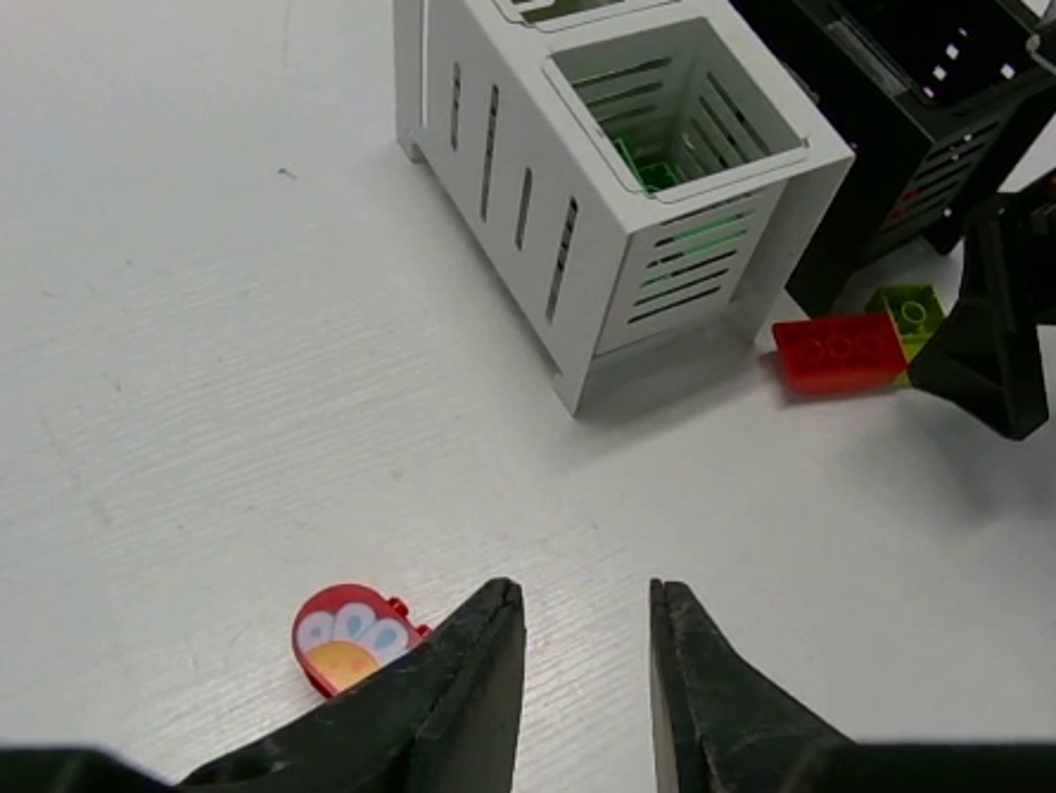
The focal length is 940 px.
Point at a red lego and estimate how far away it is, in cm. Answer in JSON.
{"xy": [834, 354], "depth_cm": 45.6}
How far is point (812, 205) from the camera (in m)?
0.387
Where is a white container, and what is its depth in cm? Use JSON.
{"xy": [570, 53], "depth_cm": 35.7}
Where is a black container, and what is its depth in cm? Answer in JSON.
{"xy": [907, 41], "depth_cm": 46.2}
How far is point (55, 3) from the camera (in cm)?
48.7
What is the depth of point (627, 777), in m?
0.374
